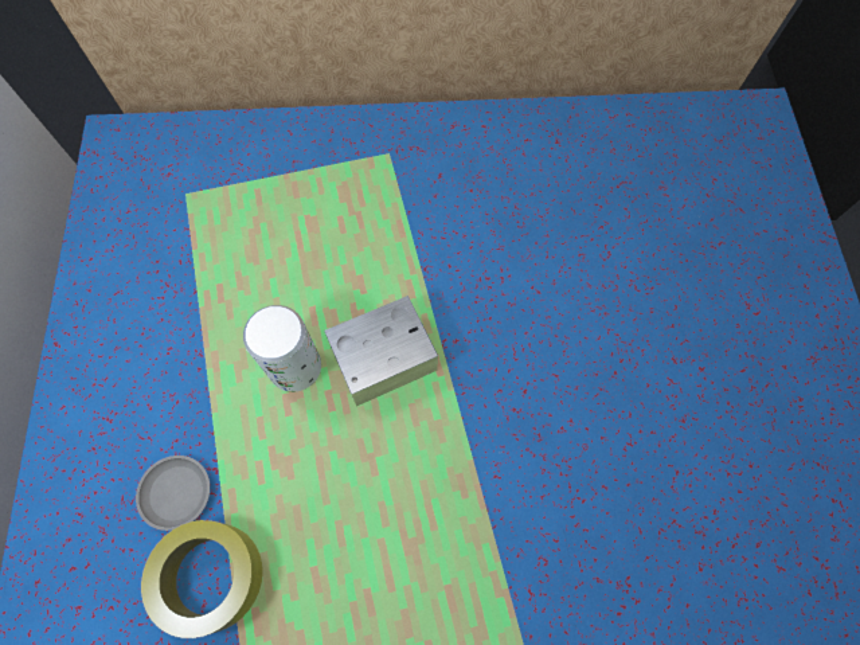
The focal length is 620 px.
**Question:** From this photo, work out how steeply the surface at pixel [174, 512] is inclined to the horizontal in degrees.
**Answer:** 1

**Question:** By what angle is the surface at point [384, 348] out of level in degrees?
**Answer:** 0

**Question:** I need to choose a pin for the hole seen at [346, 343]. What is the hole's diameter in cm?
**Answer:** 2.2

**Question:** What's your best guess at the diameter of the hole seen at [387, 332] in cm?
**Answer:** 1.4

